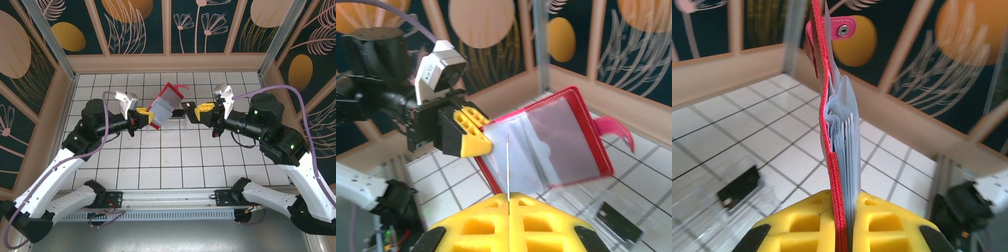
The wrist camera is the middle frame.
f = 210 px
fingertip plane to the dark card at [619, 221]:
223 millimeters
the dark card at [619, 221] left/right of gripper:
Right
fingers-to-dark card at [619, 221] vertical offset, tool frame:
Down 284 millimeters
